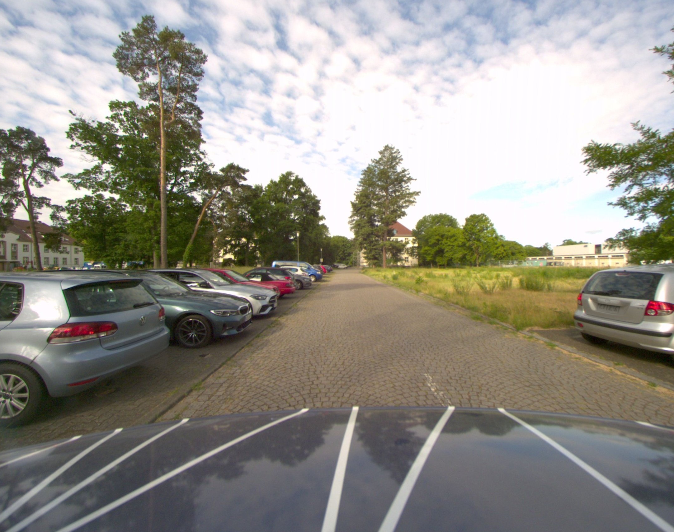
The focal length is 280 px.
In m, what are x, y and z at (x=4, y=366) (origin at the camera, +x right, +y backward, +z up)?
(-3.06, -2.85, -0.93)

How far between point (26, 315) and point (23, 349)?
0.38m

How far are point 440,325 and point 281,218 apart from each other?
7655 cm

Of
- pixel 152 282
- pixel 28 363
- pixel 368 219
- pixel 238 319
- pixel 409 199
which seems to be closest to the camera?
pixel 28 363

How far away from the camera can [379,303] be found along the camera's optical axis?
11.8 metres

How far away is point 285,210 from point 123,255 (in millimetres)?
35705

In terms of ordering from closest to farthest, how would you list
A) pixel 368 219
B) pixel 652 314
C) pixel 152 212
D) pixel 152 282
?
pixel 652 314 < pixel 152 282 < pixel 152 212 < pixel 368 219

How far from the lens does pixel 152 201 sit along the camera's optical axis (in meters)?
44.4

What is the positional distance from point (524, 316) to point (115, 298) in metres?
8.50

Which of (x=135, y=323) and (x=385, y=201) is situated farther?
(x=385, y=201)

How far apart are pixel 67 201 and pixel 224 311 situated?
3066 inches

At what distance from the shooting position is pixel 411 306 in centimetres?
1084

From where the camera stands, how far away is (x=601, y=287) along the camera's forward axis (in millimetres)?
4825

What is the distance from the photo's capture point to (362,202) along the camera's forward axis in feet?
217

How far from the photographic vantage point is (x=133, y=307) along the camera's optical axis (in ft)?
12.9

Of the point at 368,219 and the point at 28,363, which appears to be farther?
the point at 368,219

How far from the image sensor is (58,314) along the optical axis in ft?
10.4

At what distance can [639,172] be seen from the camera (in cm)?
705

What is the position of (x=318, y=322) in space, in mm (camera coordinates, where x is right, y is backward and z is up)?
(-485, -8347, -1654)

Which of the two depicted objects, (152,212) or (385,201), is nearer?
(152,212)

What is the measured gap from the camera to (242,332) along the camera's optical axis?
607cm

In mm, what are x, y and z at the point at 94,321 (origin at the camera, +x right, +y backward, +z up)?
(-2785, -3490, -642)

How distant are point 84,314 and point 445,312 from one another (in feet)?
30.5
